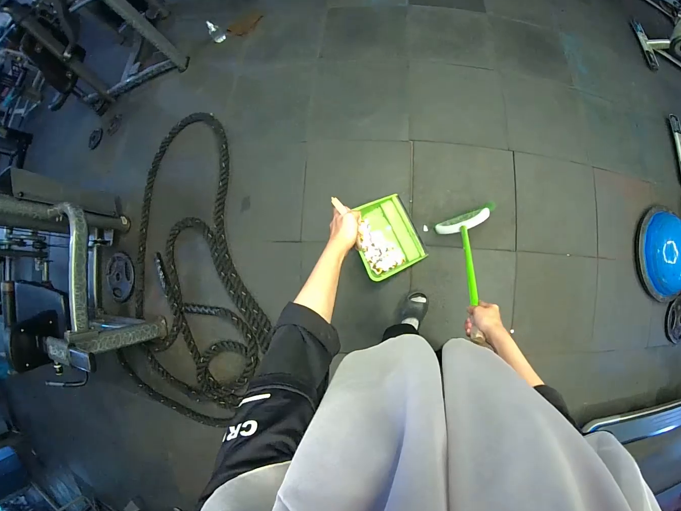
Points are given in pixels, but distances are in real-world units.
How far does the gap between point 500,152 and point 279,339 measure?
53.96 inches

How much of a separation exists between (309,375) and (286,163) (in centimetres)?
125.2

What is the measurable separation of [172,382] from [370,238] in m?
1.281

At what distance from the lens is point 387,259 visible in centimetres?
132.3

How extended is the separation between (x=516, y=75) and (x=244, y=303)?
5.909 ft

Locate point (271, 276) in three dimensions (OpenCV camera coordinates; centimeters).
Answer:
(-31.3, 9.2, 139.4)

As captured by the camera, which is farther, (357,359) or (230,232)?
(230,232)

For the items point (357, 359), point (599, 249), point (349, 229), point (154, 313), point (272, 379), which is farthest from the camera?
point (154, 313)

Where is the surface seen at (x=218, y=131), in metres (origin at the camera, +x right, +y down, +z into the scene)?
(-0.645, -0.648, 1.454)

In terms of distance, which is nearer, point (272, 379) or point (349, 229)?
point (272, 379)

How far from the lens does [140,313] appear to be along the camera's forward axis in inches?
56.53

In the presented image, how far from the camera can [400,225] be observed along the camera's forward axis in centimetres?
132.8

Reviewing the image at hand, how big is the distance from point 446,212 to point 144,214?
5.114 ft

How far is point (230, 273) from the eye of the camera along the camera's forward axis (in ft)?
4.564

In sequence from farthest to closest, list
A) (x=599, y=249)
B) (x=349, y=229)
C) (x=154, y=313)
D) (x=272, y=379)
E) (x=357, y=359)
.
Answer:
(x=154, y=313), (x=599, y=249), (x=349, y=229), (x=357, y=359), (x=272, y=379)

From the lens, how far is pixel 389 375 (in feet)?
1.193

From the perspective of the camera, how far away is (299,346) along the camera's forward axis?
0.354 m

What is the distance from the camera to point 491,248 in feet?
4.167

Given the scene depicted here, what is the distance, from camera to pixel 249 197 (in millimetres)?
1431

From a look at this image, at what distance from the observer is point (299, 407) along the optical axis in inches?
11.22

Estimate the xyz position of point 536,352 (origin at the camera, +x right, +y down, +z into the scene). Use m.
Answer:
(0.910, 0.444, 1.198)

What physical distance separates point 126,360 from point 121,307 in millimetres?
309

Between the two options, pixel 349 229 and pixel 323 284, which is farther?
pixel 349 229
